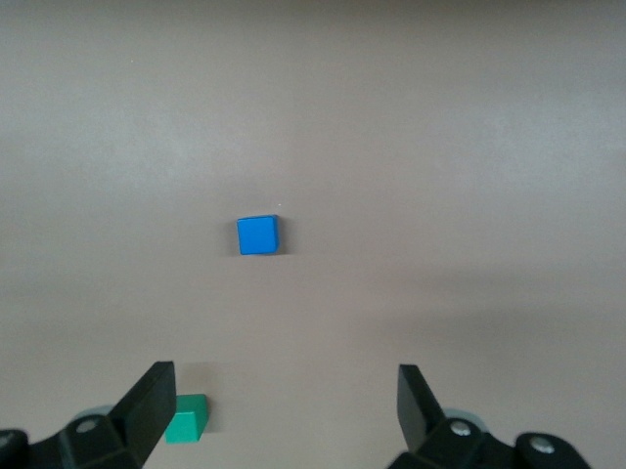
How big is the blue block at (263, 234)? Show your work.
Real span ~ 5.3 cm
Opposite edges: (239, 236), (278, 233)
Span in the image = sqrt((278 - 239)**2 + (236 - 233)**2) = 39 px
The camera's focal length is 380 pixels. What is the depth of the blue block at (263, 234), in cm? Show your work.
Depth = focal length * real span / span in the image = 380 * 5.3 / 39 = 51.6 cm
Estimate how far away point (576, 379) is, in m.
0.590
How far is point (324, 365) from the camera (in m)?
0.590
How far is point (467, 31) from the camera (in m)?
0.530
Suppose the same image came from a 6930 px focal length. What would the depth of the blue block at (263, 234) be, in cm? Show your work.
Depth = focal length * real span / span in the image = 6930 * 5.3 / 39 = 941.8 cm
